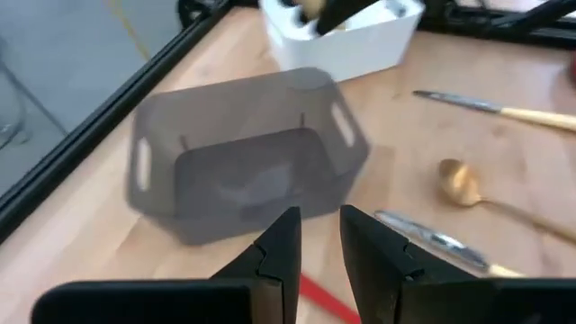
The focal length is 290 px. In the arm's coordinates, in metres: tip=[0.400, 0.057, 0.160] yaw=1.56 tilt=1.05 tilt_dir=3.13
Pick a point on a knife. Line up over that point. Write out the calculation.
Knife: at (559, 121)
Spot straight below the gripper: (303, 320)
Gap right in the image: about 0.314 m
Gap up in the image: about 0.211 m
Image right, in the arm's axes = (cos(yaw), sin(yaw)) = (cos(1.56), sin(1.56)) = (0.011, 1.000)
Image up, in the arm's axes = (-sin(yaw), cos(yaw)) = (-1.000, 0.011)
Move = gap right * image right + gap up * image up = 0.314 * (0.011, 1.000) + 0.211 * (-1.000, 0.011) = (-0.208, 0.316) m
New position = tip + move = (0.400, 0.057) + (-0.208, 0.316) = (0.192, 0.373) m
Distance to move = sqrt((-0.208)^2 + 0.316^2) = 0.378 m
Lined up before the move (within 0.02 m)? 0.378 >= 0.02, so no
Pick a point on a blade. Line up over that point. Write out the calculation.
Blade: at (461, 100)
Spot straight below the gripper: (303, 320)
Gap right in the image: about 0.216 m
Gap up in the image: about 0.261 m
Image right, in the arm's axes = (cos(yaw), sin(yaw)) = (cos(1.56), sin(1.56)) = (0.011, 1.000)
Image up, in the arm's axes = (-sin(yaw), cos(yaw)) = (-1.000, 0.011)
Move = gap right * image right + gap up * image up = 0.216 * (0.011, 1.000) + 0.261 * (-1.000, 0.011) = (-0.259, 0.219) m
New position = tip + move = (0.400, 0.057) + (-0.259, 0.219) = (0.141, 0.276) m
Distance to move = sqrt((-0.259)^2 + 0.219^2) = 0.339 m
Lined up before the move (within 0.02 m)? 0.339 >= 0.02, so no
